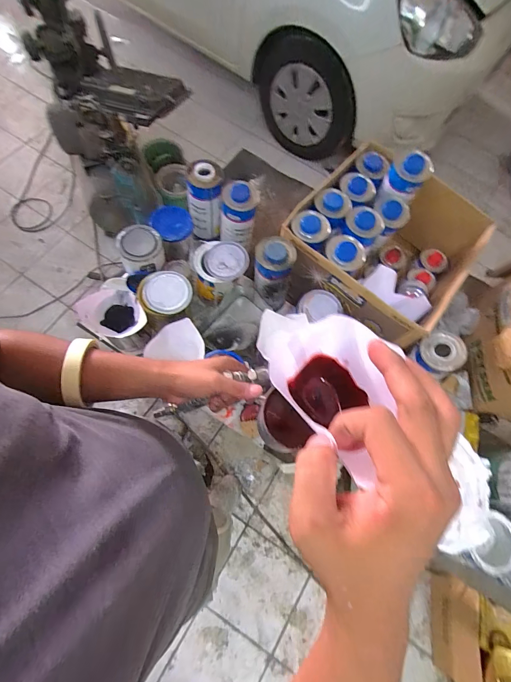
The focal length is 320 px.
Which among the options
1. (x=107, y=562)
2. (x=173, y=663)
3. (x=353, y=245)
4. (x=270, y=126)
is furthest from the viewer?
(x=270, y=126)

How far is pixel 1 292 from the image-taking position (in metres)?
1.64

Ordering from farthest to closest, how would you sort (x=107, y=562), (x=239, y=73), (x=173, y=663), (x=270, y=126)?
(x=270, y=126) > (x=239, y=73) > (x=173, y=663) > (x=107, y=562)

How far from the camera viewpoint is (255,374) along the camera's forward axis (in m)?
0.44

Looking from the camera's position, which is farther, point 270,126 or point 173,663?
point 270,126

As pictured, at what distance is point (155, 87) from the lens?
86.6 cm

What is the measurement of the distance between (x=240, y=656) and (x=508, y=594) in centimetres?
100.7

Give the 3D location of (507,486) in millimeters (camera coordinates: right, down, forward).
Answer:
(484, 279, 622)

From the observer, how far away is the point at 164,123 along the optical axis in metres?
1.92

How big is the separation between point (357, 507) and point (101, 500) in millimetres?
213

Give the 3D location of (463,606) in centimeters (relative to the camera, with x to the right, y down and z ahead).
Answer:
(77.9, 99.5, 121.5)

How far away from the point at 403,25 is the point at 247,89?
38.71 inches

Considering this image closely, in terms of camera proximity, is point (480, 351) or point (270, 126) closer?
point (480, 351)

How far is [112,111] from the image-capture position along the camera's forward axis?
0.80 metres

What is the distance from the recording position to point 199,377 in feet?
1.30

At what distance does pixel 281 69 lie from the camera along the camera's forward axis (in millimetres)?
1774

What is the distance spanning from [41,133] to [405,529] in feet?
9.06

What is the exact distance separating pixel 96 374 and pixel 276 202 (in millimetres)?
876

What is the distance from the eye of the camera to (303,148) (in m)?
2.21

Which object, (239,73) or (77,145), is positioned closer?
(77,145)

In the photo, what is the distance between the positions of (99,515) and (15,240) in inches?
79.21

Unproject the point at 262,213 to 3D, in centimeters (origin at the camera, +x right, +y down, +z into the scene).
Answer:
(2.1, -38.5, 98.0)

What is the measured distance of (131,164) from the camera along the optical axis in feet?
3.12
